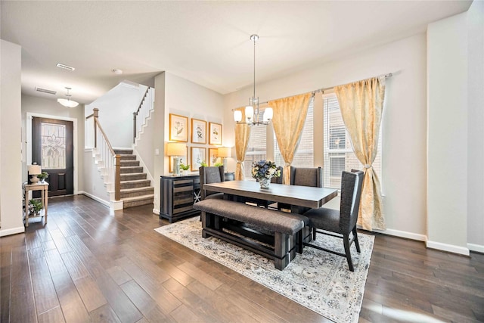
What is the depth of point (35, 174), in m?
3.53
